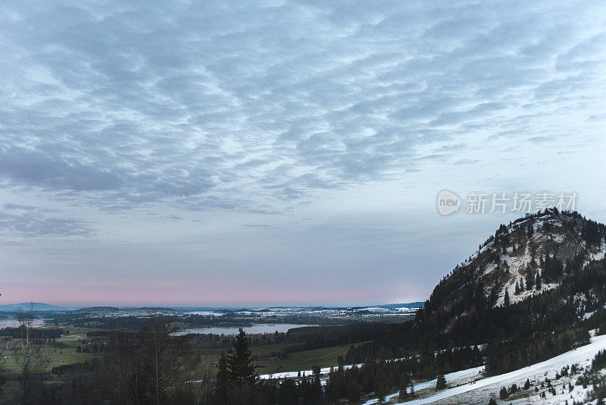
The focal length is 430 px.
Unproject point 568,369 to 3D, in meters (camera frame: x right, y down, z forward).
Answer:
(40.19, 25.28, 64.62)

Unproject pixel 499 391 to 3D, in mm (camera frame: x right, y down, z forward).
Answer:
(31306, 30099, 68000)

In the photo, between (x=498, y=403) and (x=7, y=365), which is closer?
(x=498, y=403)

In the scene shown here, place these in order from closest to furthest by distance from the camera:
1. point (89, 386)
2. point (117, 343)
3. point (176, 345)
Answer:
point (176, 345), point (117, 343), point (89, 386)

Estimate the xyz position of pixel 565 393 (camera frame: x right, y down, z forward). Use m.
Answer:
(31.85, 23.12, 51.81)

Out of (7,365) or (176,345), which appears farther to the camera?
(7,365)

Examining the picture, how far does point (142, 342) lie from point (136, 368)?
5.42 meters

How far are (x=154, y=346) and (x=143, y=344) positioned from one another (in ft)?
14.2

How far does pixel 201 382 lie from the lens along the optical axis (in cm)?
7162

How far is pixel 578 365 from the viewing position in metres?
64.8

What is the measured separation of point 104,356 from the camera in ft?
230

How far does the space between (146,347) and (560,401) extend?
154 ft

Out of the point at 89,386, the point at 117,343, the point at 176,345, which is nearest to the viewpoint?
the point at 176,345

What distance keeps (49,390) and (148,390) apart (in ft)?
139

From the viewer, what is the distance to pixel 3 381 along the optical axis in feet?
153

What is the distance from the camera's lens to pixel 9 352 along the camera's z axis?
76.2 metres

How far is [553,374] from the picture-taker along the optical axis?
2623 inches

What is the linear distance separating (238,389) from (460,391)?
50981 millimetres

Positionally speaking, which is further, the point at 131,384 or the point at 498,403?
the point at 498,403

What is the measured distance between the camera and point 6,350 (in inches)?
2606

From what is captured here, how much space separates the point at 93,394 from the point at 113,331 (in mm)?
13498

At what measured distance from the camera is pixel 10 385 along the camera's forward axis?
62188mm

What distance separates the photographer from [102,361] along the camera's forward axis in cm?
7425
